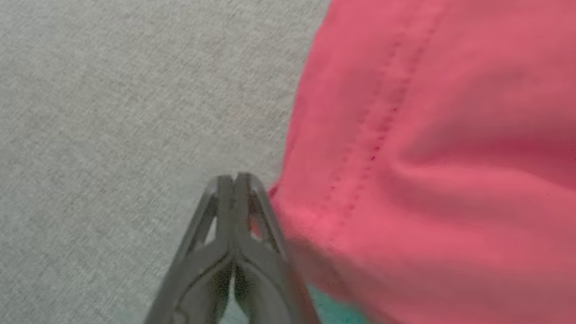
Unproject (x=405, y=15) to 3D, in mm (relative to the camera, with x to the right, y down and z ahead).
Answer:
(24, -30, 93)

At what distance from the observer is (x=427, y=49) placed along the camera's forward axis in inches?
3.53

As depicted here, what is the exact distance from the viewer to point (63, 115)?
6.76 inches

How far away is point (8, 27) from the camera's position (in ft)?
0.721

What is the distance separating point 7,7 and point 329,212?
0.246 metres

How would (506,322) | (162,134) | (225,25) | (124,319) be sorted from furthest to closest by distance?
(225,25) → (162,134) → (124,319) → (506,322)

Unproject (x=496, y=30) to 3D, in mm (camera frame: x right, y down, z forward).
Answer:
(40, -25, 88)

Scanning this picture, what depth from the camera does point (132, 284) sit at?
0.419 feet

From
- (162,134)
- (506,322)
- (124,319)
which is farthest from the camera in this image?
(162,134)

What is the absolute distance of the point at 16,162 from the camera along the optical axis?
0.541ft

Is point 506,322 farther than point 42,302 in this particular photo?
No

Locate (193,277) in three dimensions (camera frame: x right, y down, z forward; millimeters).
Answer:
(-16, 20, 72)

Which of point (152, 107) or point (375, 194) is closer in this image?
point (375, 194)

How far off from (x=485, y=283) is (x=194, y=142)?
10.2 centimetres

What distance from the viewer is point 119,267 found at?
0.131 metres

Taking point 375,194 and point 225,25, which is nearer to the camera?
point 375,194

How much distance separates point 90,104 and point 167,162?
0.052 metres

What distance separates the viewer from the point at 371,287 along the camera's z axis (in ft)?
0.262

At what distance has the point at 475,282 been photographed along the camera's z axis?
7.4 cm

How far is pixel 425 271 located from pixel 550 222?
21 millimetres

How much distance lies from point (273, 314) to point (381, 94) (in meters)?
0.048

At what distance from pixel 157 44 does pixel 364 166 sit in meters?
0.128

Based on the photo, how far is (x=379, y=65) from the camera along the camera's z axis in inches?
3.59
